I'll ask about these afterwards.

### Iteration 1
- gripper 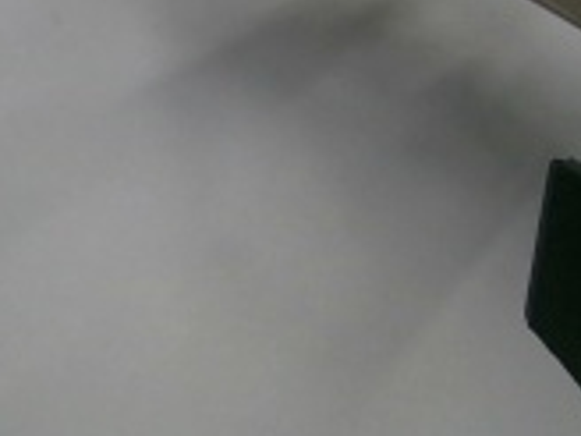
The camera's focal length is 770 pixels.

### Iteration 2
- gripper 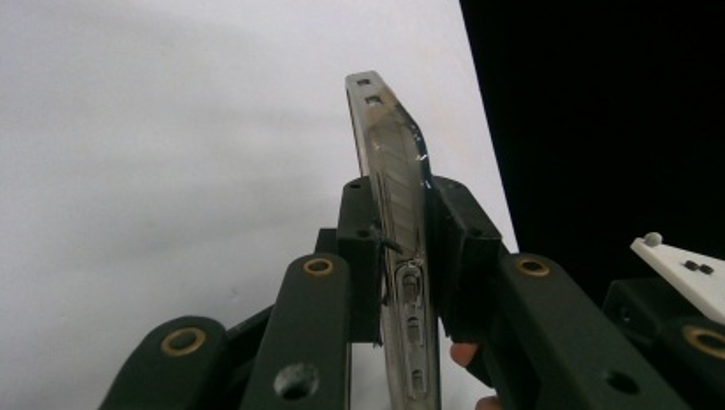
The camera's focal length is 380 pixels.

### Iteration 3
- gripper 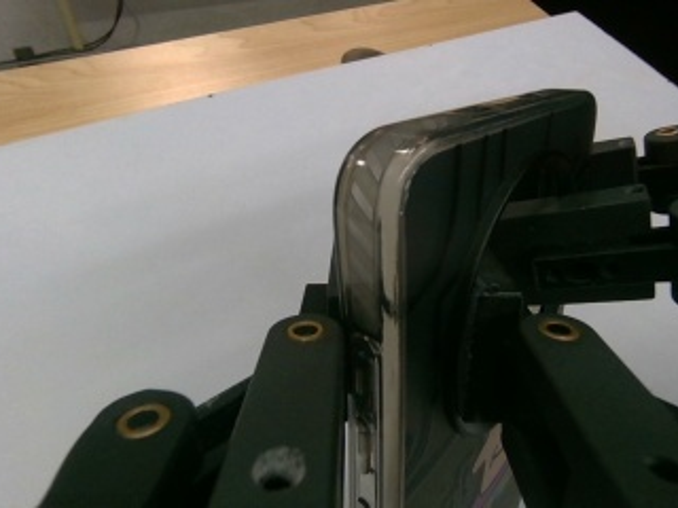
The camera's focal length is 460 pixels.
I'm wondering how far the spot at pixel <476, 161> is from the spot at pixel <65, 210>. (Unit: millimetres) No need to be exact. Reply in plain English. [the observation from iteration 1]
roughly 184mm

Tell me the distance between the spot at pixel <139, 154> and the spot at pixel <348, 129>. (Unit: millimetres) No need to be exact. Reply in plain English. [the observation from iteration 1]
roughly 91mm

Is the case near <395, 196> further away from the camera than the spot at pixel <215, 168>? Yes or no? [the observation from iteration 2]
No.

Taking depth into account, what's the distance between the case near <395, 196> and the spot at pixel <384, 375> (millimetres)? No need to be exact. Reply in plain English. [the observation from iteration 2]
That's roughly 205mm.

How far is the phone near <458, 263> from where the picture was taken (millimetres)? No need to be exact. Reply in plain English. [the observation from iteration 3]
Estimated at 77mm.

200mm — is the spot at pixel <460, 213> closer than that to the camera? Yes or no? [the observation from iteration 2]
Yes.

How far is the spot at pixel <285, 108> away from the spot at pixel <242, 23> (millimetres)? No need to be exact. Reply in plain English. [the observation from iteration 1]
I get 37mm.

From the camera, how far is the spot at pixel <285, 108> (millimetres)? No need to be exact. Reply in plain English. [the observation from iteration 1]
275mm, roughly.

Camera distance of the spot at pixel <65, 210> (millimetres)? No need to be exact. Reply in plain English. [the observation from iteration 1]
Around 205mm.

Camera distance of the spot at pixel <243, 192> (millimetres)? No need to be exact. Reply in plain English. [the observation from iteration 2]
195mm or so.

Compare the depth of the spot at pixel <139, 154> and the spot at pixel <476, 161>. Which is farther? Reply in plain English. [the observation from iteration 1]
That's the spot at pixel <476, 161>.

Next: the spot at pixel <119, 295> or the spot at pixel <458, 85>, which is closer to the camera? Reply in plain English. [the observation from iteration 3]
It's the spot at pixel <119, 295>.

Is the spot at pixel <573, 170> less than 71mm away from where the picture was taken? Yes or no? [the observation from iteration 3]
No.

